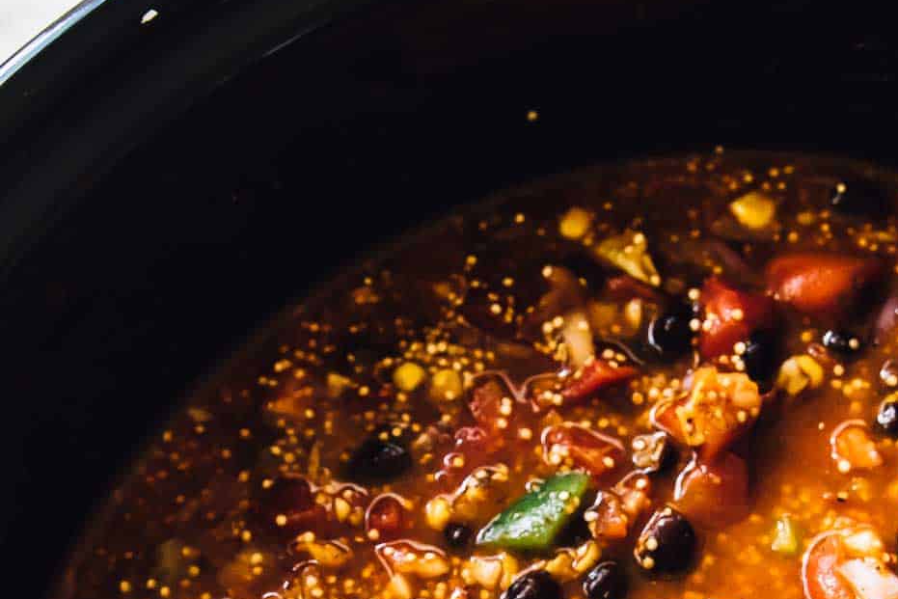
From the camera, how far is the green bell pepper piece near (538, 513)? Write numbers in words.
Fifty centimetres
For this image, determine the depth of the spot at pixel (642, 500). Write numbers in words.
Fifty centimetres
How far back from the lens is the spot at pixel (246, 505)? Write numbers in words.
Fifty-one centimetres
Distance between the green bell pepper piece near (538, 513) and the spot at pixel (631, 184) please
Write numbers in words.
Eight centimetres
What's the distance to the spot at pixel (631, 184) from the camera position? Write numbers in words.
Fifty-three centimetres
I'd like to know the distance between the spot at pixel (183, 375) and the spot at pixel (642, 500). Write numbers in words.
Ten centimetres
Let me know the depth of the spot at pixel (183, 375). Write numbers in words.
Fifty-one centimetres
